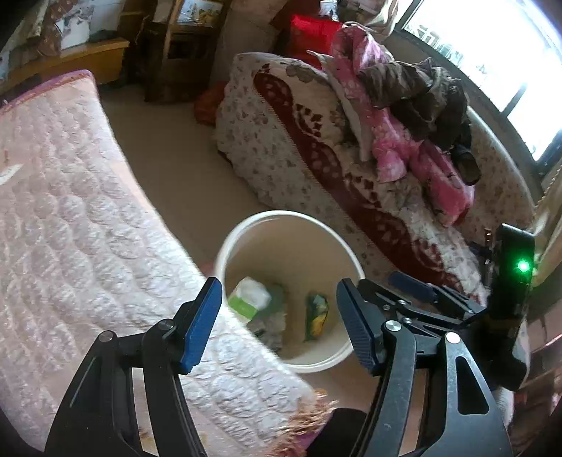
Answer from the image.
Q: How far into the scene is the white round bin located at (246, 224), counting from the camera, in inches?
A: 13.1 in
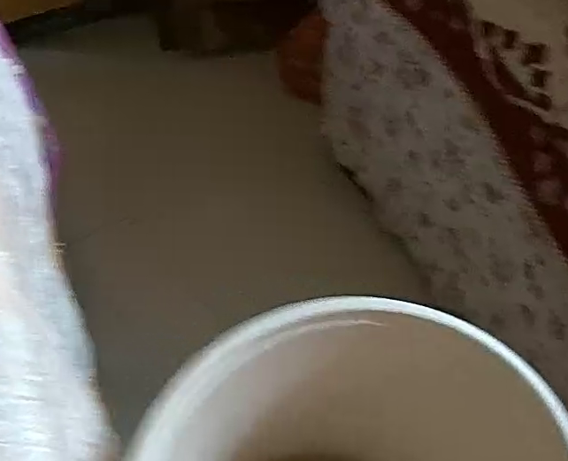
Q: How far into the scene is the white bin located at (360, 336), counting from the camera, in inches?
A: 13.0 in
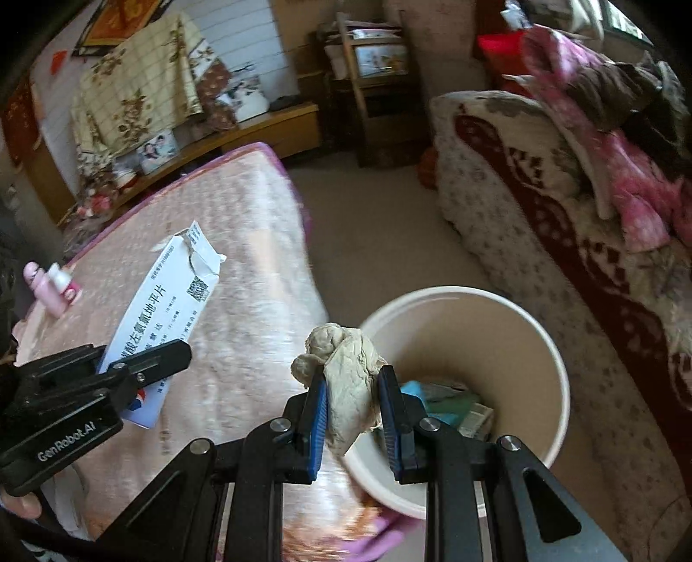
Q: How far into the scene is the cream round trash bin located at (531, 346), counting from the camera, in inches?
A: 10.6 in
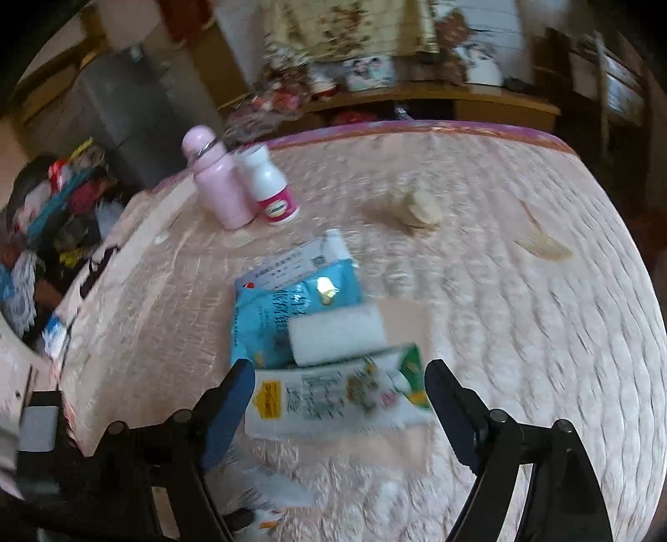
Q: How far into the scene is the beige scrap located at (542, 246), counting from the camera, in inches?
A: 8.0 in
